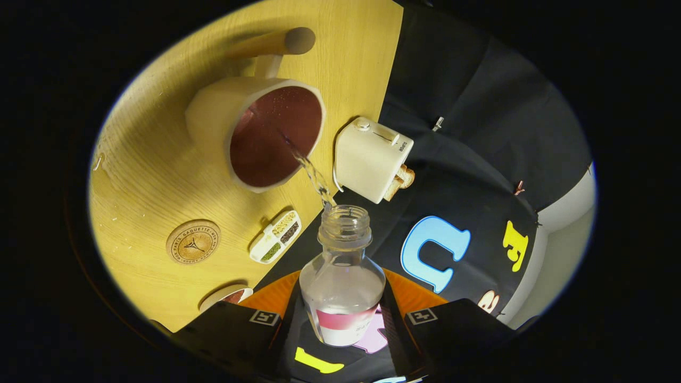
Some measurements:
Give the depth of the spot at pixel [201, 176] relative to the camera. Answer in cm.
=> The camera is separated from the spot at pixel [201, 176] by 15.5 cm.
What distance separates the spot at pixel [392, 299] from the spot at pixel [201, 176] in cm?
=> The Euclidean distance from the spot at pixel [392, 299] to the spot at pixel [201, 176] measures 23.5 cm.
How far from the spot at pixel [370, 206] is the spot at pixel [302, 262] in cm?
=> The direct distance between the spot at pixel [302, 262] and the spot at pixel [370, 206] works out to 34.3 cm.
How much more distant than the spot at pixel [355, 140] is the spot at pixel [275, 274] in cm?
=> Behind the spot at pixel [355, 140], at a greater camera distance, sits the spot at pixel [275, 274], by 16.0 cm.
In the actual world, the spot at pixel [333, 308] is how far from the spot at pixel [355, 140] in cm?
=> The distance of the spot at pixel [333, 308] from the spot at pixel [355, 140] is about 34.8 cm.
